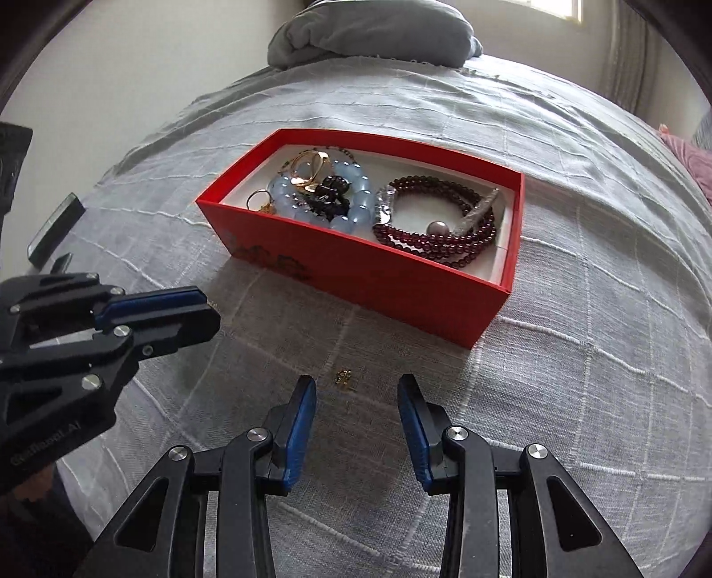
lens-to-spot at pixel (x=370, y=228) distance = 0.132 metres
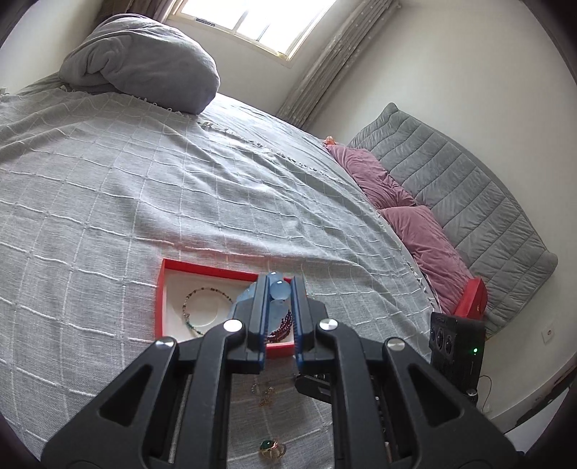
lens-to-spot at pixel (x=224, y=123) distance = 0.761 metres
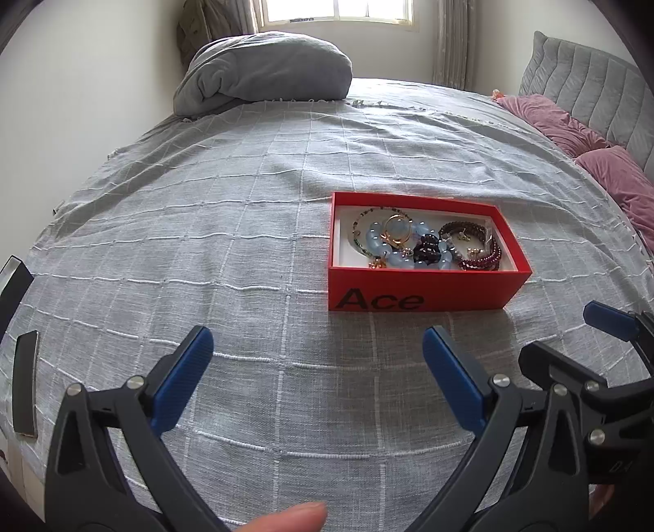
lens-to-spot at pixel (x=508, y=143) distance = 0.505 metres
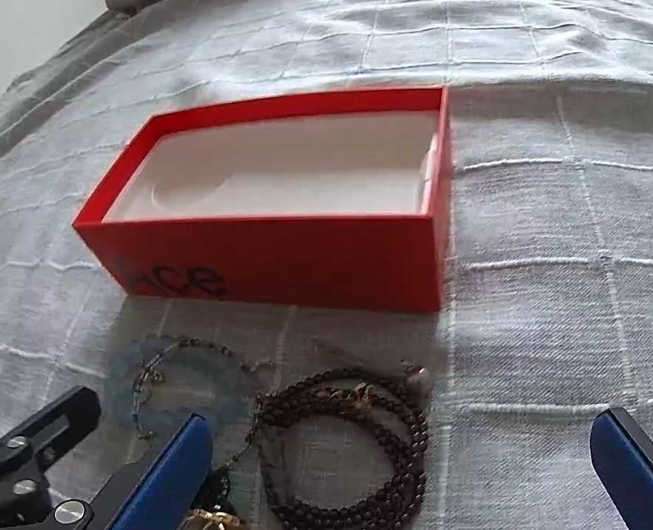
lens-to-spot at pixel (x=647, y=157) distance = 0.211 metres
